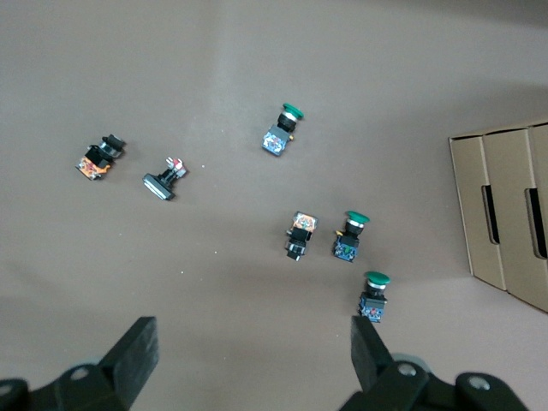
Give the depth of pixel x=433, y=122 relative to the camera.
(A) 53.7 cm (B) 25.1 cm
=> A
Depth reading at pixel x=347, y=138?
(A) 54.0 cm (B) 27.2 cm
=> A
What distance separates pixel x=209, y=145 from the camera?
(A) 54.0 cm (B) 103.6 cm (C) 28.1 cm (D) 14.7 cm
=> A
If I drew a straight line from pixel x=288, y=372 to pixel x=209, y=145, how long would it be?
(A) 20.1 cm (B) 41.7 cm (C) 9.7 cm
=> B
What's the depth of pixel x=220, y=374 in this frame?
(A) 58.3 cm (B) 27.6 cm
=> A
What distance is pixel x=428, y=263 from the camera at?
(A) 31.0 cm (B) 17.1 cm (C) 56.2 cm (D) 9.4 cm
=> C
What is the Euclidean distance between pixel x=186, y=296 and pixel x=433, y=122?
(A) 76.2 cm (B) 33.6 cm (C) 50.6 cm
=> C
